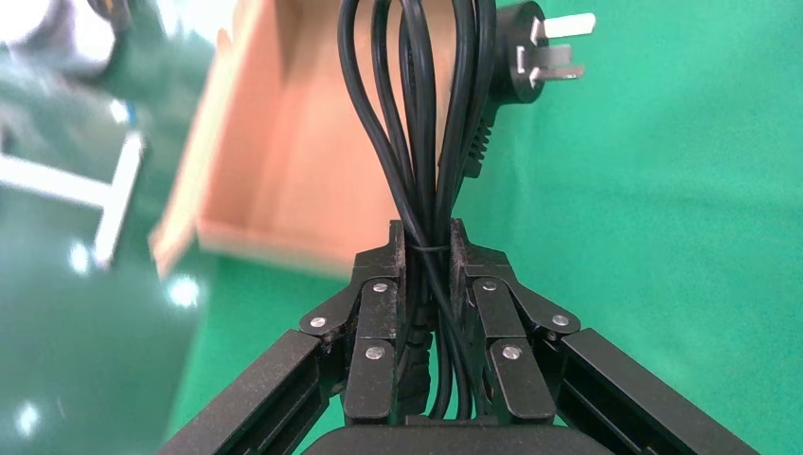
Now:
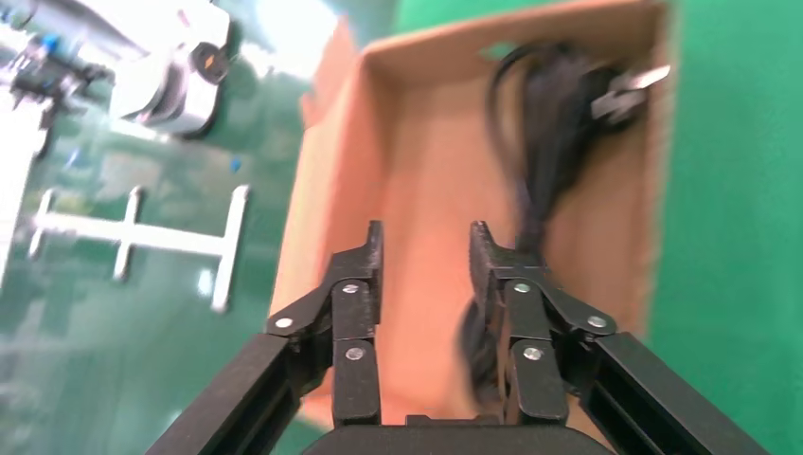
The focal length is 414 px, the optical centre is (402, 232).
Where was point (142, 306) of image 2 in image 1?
[3, 260]
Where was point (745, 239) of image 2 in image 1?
[505, 147]
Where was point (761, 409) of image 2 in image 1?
[499, 249]
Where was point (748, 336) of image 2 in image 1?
[499, 207]
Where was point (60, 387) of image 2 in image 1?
out of view
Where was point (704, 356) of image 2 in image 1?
[475, 221]
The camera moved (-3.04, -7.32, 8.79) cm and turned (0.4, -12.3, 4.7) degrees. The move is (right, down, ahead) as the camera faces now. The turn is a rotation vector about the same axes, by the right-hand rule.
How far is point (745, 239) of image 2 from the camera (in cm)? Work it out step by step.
Match in image 1: (505, 147)
Lens distortion: small
With the camera's turn undone = (505, 147) rotated by (-0.4, 12.3, -4.7) degrees = (598, 131)
Shift in x = 598 - 745 = -147 px
Pixels from centre = 598 - 402 = 196 px
Depth = (focal length × move right - pixels from centre × move ahead) / shift = (414 × (-3.04) - 196 × 8.79) / (-147) = (-1258.56 - 1722.84) / (-147) = -2981.4 / (-147) = 20.3 cm
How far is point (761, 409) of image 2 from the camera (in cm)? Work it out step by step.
Match in image 1: (499, 249)
Lens distortion: small
With the camera's turn undone = (499, 249) rotated by (-0.4, 12.3, -4.7) degrees = (601, 241)
Shift in y = 241 - 409 = -168 px
Pixels from centre = 241 - 232 = 9 px
Depth = (focal length × move down - pixels from centre × move ahead) / shift = (414 × (-7.32) - 9 × 8.79) / (-168) = (-3030.48 - 79.11) / (-168) = -3109.59 / (-168) = 18.5 cm
